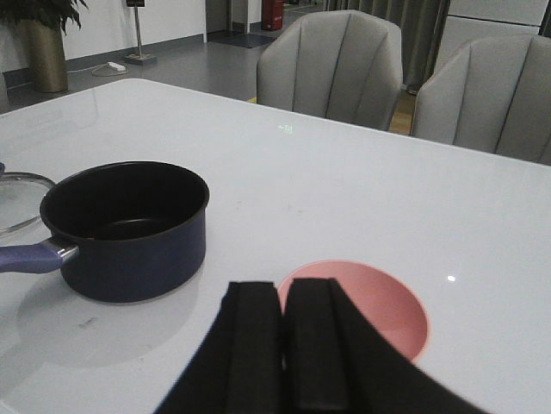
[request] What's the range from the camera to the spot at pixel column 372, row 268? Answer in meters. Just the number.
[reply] 0.423
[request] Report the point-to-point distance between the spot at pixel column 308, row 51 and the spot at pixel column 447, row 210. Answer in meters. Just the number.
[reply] 0.916
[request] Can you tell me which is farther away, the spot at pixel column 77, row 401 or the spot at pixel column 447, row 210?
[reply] spot at pixel column 447, row 210
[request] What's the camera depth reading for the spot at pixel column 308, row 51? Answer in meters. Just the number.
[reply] 1.398
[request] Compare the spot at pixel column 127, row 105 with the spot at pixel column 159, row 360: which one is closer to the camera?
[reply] spot at pixel column 159, row 360
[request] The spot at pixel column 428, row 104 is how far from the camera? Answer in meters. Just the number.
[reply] 1.180
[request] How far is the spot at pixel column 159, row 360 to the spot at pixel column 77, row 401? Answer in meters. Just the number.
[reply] 0.072
